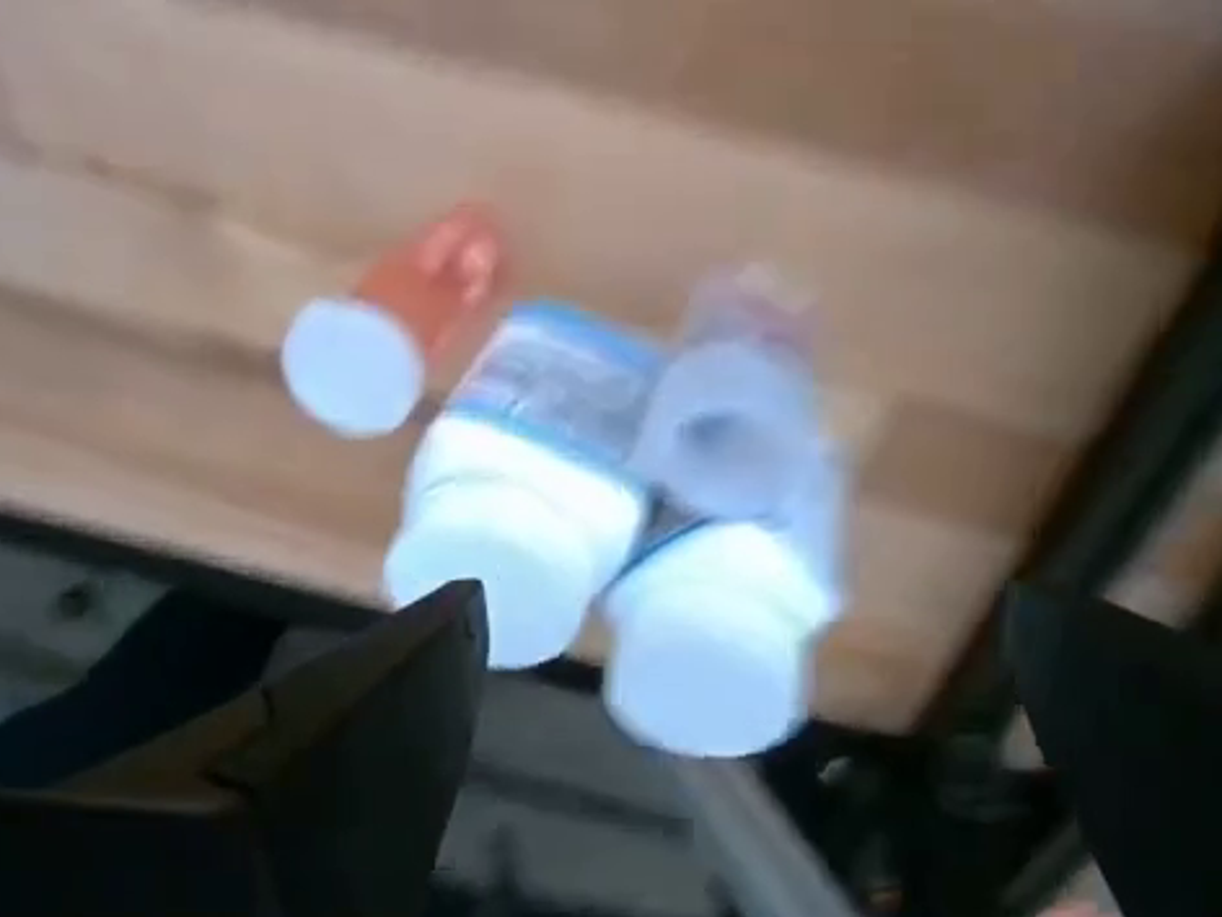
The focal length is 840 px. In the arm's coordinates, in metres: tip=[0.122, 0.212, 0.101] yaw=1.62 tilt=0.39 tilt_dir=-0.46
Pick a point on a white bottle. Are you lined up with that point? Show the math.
White bottle: pixel (526, 488)
Spot straight below the gripper: (822, 236)
Error right in the picture ≈ -0.050 m
Error up in the picture ≈ -0.027 m
Picture right, in the arm's axes = (cos(yaw), sin(yaw)) = (cos(1.62), sin(1.62)) = (-0.049, 0.999)
Picture up, in the arm's axes = (-sin(yaw), cos(yaw)) = (-0.999, -0.049)
Move = error right × picture right + error up × picture up = -0.050 × (-0.049, 0.999) + (-0.027) × (-0.999, -0.049) = (0.029, -0.049) m
New position = tip + move = (0.122, 0.212) + (0.029, -0.049) = (0.151, 0.163) m
Length of the move = √(0.029² + (-0.049)²) = 0.057 m
Lined up (within 0.02 m)? 0.057 ≥ 0.02, so no
